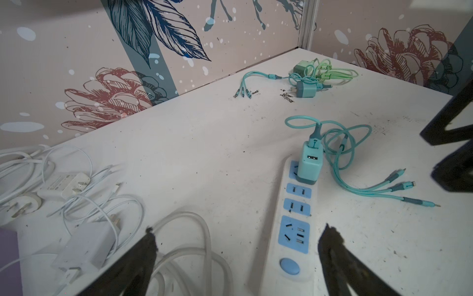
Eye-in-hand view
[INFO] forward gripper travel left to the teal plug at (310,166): 11.9 cm
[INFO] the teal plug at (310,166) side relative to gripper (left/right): Right
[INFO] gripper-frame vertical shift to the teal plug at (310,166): 3.4 cm down
